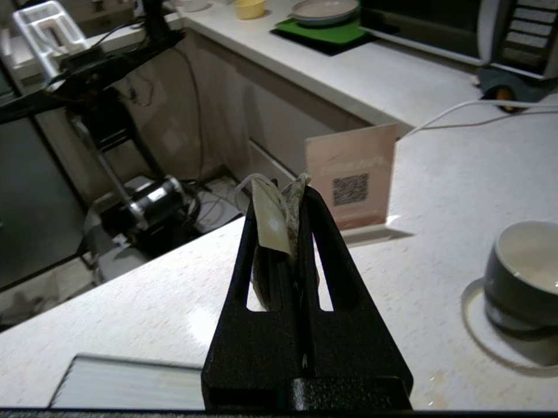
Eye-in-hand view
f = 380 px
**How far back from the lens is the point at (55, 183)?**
163.8 cm

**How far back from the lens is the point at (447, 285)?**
43.5 cm

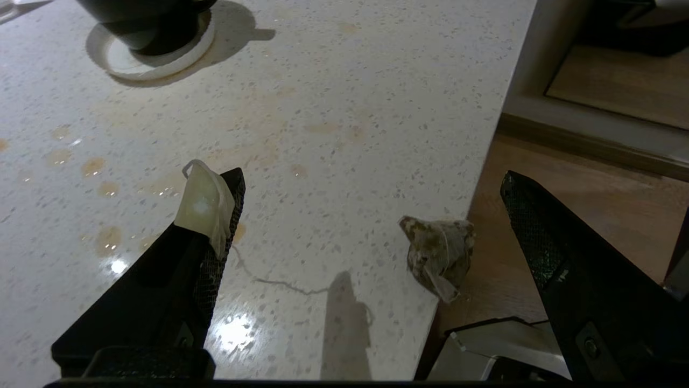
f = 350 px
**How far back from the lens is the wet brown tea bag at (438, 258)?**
16.0 cm

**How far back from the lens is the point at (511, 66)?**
25.3 cm

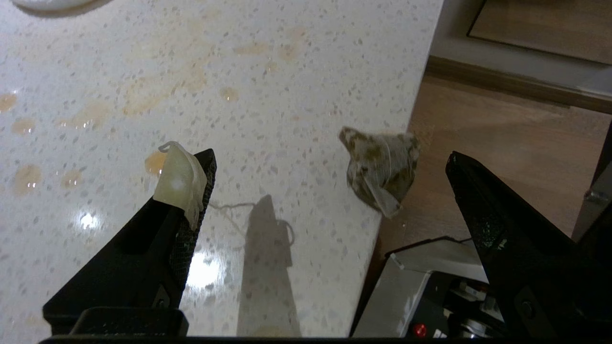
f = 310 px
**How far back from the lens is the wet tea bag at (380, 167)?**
13.1 cm

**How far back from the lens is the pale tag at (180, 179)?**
9.3 cm

